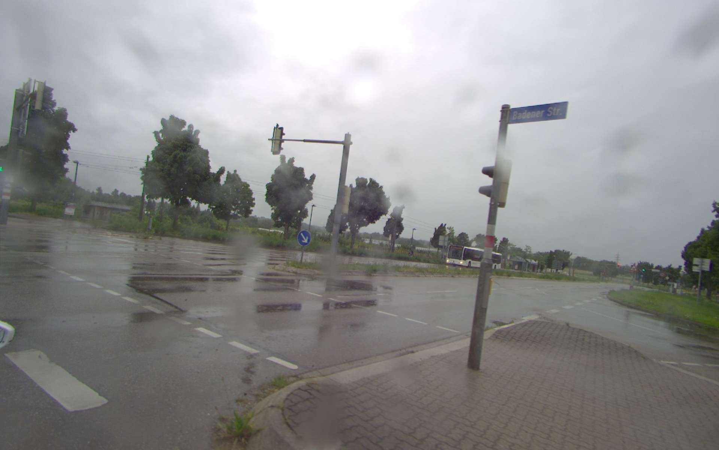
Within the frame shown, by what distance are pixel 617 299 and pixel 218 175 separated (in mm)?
32201

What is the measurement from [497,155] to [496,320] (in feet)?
18.6

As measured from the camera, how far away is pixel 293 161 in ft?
128

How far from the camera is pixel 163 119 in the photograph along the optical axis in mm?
31759

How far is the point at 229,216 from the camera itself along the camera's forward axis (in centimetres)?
5160

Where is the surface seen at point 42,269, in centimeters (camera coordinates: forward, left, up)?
(778, 671, -69)

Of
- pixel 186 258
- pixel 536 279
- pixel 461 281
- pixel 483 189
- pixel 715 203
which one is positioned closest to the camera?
pixel 483 189

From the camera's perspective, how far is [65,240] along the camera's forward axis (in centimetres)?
1399

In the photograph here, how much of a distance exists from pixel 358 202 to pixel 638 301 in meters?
30.1

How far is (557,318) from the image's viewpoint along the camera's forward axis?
36.5 feet

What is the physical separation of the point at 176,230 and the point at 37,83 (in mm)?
18740

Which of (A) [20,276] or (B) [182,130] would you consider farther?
(B) [182,130]

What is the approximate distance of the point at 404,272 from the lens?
18454mm

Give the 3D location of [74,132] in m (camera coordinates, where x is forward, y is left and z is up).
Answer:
(29.50, 22.88, 7.88)

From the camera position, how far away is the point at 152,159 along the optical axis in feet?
105

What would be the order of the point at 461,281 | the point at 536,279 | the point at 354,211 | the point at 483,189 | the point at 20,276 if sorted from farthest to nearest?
the point at 354,211, the point at 536,279, the point at 461,281, the point at 20,276, the point at 483,189

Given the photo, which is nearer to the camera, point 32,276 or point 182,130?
point 32,276

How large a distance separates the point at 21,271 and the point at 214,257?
27.5ft

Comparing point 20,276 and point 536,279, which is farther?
point 536,279

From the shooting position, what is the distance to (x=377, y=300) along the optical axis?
9737 mm

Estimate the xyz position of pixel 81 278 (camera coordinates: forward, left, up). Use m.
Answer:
(7.39, 5.59, -0.83)

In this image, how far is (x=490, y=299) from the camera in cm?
488

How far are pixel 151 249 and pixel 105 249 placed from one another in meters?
2.96
